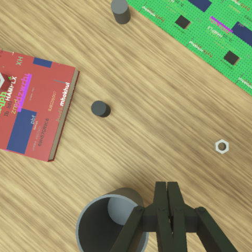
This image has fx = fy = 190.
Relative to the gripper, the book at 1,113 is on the left.
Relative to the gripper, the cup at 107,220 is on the left.
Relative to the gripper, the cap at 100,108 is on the left.
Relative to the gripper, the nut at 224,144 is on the right.
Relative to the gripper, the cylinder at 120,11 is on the left.
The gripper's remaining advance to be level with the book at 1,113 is 13.3cm.
